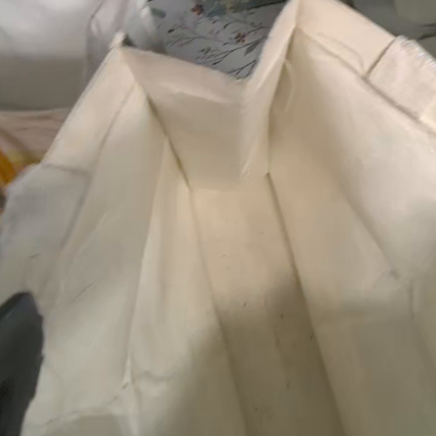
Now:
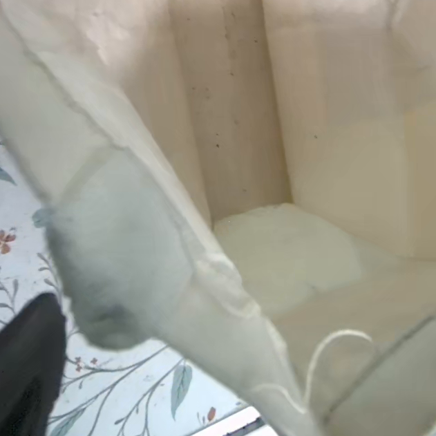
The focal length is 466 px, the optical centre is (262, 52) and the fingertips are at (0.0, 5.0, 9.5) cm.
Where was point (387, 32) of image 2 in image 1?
[412, 321]
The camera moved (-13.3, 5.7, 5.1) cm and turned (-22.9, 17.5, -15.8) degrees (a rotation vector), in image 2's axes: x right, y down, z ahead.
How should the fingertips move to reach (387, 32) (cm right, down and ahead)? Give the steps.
Same point in image 1: (412, 321)
Lens distortion: small
Corrected for the turn = (412, 321) rotated by (22.9, -17.5, 15.8) degrees = (213, 114)
Shift in x = 213 - 387 = -174 px
Pixels from centre = 213 - 262 = -49 px
Depth = (focal length * move right - pixels from centre * move ahead) / shift = (466 * (-13.3) - (-49) * 5.1) / (-174) = (-6197.8 - (-249.9)) / (-174) = -5947.9 / (-174) = 34.2 cm
Right of the camera = (x - centre x) * depth / focal length = (387 - 262) * 34.2 / 466 = 9.2 cm
Down from the camera = (y - centre y) * depth / focal length = (32 - 52) * 34.2 / 466 = -1.5 cm
From the fingertips = (right, down, depth) - fingertips = (9.2, -1.5, 34.2) - (0.0, 5.0, 9.5) = (9.2, -6.5, 24.7) cm
Would closing now pinch that exact spot? no
